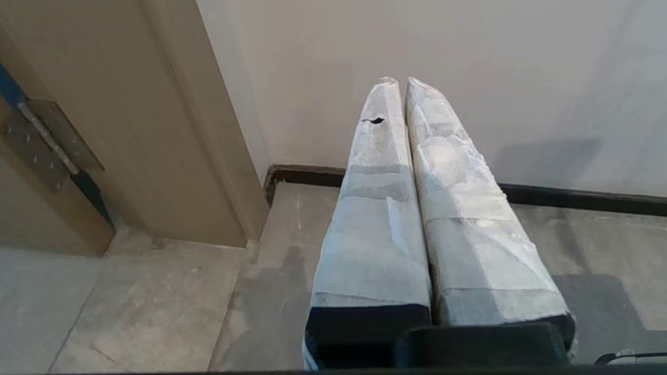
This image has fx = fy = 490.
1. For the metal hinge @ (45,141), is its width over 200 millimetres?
No.
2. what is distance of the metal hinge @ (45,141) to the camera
Roughly 73 centimetres.
